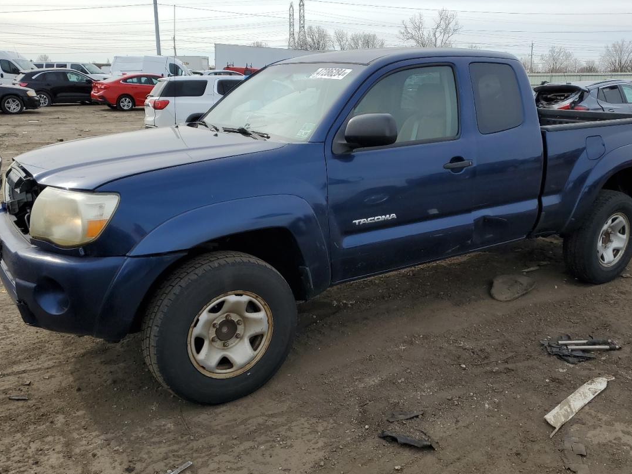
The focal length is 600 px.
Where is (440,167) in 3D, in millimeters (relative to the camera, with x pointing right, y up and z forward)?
(796, 446, 3772)

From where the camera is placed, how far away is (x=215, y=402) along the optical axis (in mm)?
3205

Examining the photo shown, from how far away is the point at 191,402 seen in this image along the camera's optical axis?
3171 mm

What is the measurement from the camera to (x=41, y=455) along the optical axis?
287cm

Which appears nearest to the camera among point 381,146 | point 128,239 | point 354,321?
point 128,239

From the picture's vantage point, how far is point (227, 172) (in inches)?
122

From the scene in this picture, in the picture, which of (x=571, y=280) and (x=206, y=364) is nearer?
(x=206, y=364)

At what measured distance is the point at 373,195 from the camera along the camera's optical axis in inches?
139

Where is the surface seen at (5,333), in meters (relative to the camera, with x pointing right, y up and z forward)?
(-2.11, -0.66, 4.14)

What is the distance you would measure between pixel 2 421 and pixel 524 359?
300 cm

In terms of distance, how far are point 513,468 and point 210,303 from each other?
1653 millimetres

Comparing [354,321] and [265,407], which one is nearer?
[265,407]

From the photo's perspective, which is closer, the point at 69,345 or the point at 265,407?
the point at 265,407

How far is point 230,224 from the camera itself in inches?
119

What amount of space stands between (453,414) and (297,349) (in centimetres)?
116

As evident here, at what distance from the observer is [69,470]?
9.05ft

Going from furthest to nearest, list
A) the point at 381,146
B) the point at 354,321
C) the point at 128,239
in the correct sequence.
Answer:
the point at 354,321
the point at 381,146
the point at 128,239

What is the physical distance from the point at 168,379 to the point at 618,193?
388 centimetres

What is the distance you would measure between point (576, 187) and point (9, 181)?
3.94 metres

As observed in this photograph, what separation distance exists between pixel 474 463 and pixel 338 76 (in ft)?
7.75

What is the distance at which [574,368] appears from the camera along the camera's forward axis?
11.9 ft

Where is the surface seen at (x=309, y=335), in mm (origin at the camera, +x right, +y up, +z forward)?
(-45, -676, 4092)

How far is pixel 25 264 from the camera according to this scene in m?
2.97
